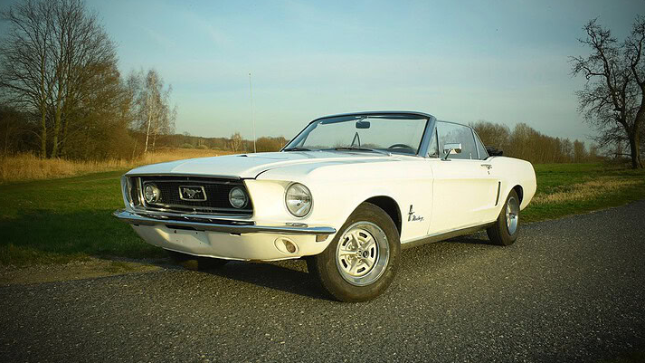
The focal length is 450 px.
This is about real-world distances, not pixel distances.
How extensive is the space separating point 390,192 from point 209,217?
4.68ft

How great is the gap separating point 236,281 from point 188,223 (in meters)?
1.00

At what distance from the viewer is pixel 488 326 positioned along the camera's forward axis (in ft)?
9.84

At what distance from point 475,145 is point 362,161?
2.53 m

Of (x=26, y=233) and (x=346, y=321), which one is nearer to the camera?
(x=346, y=321)

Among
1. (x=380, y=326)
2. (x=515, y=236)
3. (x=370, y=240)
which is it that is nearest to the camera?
(x=380, y=326)

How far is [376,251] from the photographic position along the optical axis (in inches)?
144

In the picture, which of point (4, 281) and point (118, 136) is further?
point (118, 136)

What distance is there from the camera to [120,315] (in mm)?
3247

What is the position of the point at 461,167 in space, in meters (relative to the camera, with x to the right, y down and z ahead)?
(1.48, -0.15, 4.79)

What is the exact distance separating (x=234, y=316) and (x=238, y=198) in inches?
32.8

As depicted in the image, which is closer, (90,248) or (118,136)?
(90,248)

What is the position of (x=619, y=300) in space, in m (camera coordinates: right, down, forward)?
(2.30, 0.92, 3.48)

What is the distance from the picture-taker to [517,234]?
6.19 meters

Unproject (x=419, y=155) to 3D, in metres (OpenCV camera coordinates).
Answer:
(0.95, -0.26, 4.44)

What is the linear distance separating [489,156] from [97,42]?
90.9 feet

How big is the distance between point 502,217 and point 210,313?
3.97 metres

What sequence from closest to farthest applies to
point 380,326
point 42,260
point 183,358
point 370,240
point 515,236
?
point 183,358, point 380,326, point 370,240, point 42,260, point 515,236

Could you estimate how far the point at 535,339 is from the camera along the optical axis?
2761 millimetres

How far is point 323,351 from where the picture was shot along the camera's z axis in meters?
2.62

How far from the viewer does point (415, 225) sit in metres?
4.00

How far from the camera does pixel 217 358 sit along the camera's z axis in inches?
99.5

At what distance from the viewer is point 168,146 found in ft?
151
